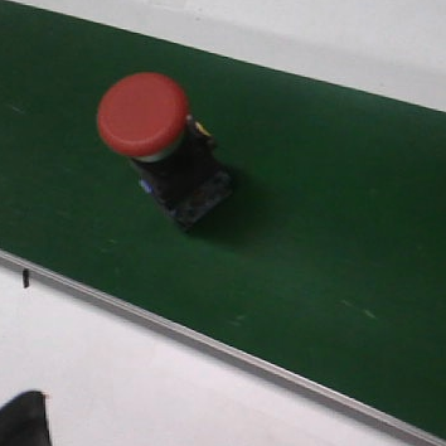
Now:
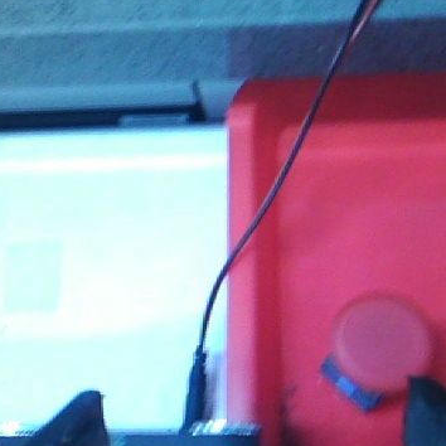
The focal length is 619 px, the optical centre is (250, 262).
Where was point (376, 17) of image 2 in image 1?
out of view
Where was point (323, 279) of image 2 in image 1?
out of view
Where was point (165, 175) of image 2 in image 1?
out of view
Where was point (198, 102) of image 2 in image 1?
out of view
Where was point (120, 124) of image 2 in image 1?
out of view
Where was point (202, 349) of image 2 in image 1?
out of view
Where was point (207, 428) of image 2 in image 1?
out of view
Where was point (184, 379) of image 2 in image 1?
out of view
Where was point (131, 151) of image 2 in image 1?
out of view
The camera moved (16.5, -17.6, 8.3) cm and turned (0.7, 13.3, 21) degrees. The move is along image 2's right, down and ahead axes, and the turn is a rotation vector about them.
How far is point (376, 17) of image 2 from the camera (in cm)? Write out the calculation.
Same point in image 1: out of view, so can't triangulate
Depth by eye ≈ 25.0 cm
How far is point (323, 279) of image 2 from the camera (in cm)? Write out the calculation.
Same point in image 1: out of view, so can't triangulate
Depth by eye ≈ 31.3 cm
